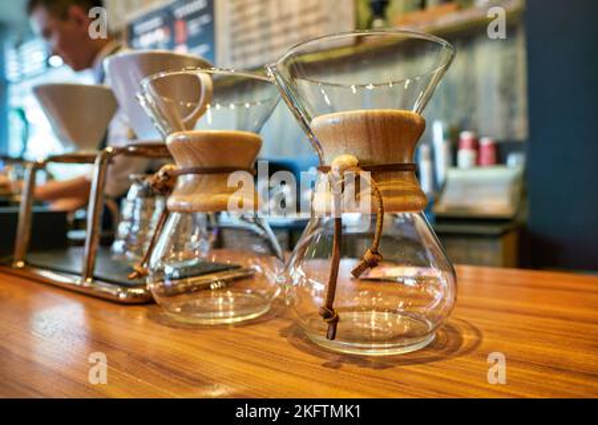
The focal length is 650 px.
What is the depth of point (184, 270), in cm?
53.5
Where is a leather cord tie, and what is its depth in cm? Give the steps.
Pixel: (338, 231)
Edges: (330, 339), (366, 166)
Apparent span = √((366 - 330)² + (339 - 166)²) = 177 px
Real span ≈ 11.0 cm
Distance from the camera = focal length · real span / apparent span = 650 · 11.0 / 177 = 40.4 cm
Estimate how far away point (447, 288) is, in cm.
43.3
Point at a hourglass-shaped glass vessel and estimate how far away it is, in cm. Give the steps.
Pixel: (386, 222)
Edges: (362, 33), (372, 352)
Apparent span = √((372 - 362)² + (352 - 33)²) = 319 px
Real span ≈ 21.8 cm
Distance from the camera = focal length · real span / apparent span = 650 · 21.8 / 319 = 44.4 cm
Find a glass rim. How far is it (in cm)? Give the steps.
Pixel: (378, 35)
Edges: (266, 65), (453, 48)
Apparent span = √((453 - 266)² + (65 - 48)²) = 188 px
Real span ≈ 12.5 cm
Distance from the camera = focal length · real span / apparent span = 650 · 12.5 / 188 = 43.2 cm
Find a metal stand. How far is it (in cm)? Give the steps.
Pixel: (92, 231)
Edges: (71, 290), (95, 154)
Apparent span = √((95 - 71)² + (290 - 154)²) = 138 px
Real span ≈ 13.5 cm
Distance from the camera = focal length · real span / apparent span = 650 · 13.5 / 138 = 63.6 cm
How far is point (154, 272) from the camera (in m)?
0.516
